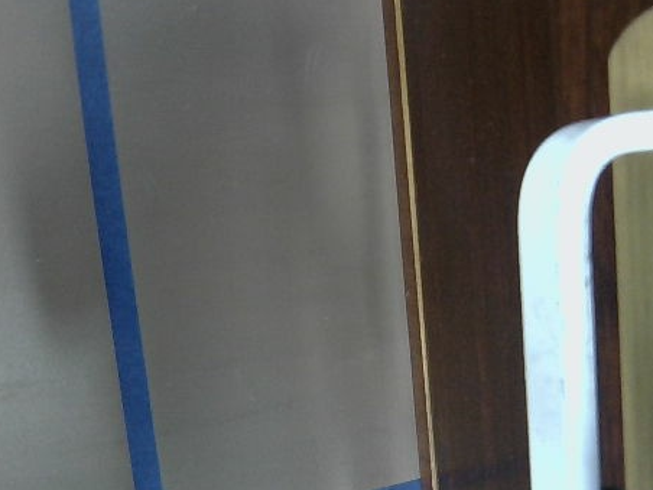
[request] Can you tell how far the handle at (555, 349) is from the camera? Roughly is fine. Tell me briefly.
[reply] About 0.13 m.
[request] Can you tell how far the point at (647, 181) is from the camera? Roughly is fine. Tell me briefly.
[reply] About 0.15 m.
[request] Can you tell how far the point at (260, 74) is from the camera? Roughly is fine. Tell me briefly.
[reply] About 0.26 m.
